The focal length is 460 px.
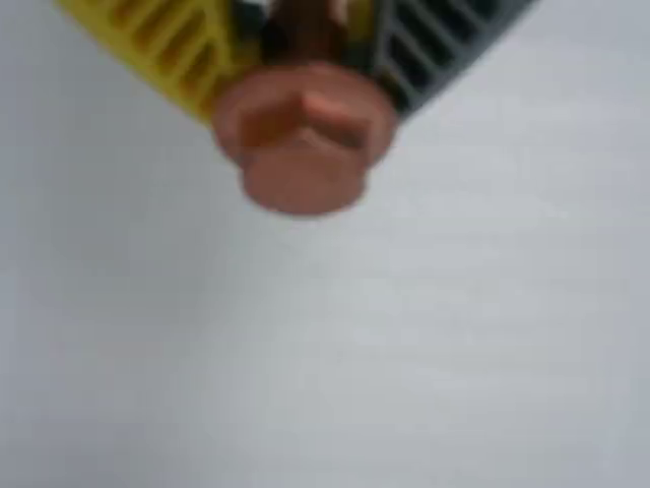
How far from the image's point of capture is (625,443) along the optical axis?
0.209m

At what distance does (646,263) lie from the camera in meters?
0.244

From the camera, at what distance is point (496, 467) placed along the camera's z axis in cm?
21.7

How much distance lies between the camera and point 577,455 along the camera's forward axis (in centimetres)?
21.1

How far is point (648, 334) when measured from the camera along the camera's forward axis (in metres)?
0.228

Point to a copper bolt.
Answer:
(303, 137)

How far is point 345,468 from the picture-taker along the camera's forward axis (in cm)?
23.1

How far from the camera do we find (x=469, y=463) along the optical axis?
0.220 m

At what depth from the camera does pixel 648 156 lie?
0.272m

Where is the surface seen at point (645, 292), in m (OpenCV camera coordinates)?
(0.166, 0.025, 0.237)
